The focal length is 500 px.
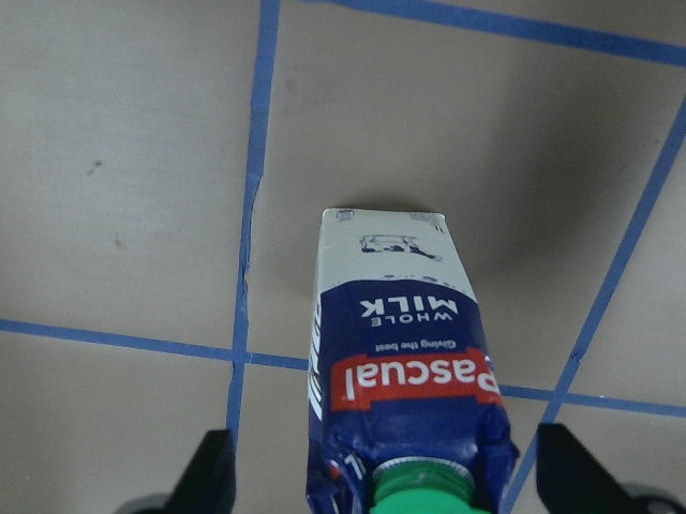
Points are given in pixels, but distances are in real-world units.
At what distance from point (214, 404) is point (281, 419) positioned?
0.05 meters

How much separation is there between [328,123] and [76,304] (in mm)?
212

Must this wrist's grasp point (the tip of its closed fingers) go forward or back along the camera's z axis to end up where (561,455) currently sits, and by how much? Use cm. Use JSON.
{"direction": "back", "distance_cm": 3.3}

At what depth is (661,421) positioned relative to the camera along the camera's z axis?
1.239 feet

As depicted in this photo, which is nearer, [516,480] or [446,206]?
[446,206]

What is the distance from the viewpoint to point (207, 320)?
1.124 feet

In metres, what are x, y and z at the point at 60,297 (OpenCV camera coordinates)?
(-0.192, 0.027, 0.336)

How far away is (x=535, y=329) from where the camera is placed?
1.123 ft

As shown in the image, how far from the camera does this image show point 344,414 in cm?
14.9

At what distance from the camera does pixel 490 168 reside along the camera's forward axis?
292mm

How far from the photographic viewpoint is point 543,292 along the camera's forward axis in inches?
12.96

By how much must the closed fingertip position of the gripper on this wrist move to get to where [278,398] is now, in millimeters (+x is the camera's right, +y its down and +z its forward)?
(-62, 49, 213)

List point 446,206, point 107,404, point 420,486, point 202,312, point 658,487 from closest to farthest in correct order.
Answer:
point 420,486, point 446,206, point 202,312, point 107,404, point 658,487

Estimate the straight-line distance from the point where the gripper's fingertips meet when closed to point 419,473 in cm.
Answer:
2.0

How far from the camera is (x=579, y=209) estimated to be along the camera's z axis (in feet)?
0.99

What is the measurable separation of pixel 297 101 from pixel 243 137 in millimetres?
38

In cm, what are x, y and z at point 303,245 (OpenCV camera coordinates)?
(-2.6, -0.7, 31.6)

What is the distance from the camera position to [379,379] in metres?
0.16

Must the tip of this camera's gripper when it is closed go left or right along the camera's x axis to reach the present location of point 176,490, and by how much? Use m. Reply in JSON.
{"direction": "left", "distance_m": 0.050}

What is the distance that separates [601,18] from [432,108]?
0.10m

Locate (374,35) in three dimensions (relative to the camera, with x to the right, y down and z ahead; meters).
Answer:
(0.015, -0.116, 0.261)

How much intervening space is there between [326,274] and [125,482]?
0.32 m

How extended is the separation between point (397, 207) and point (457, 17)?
0.11 metres

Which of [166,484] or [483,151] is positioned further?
[166,484]

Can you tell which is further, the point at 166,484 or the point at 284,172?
the point at 166,484

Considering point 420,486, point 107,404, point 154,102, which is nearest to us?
point 420,486

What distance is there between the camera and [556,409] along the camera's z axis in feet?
1.22
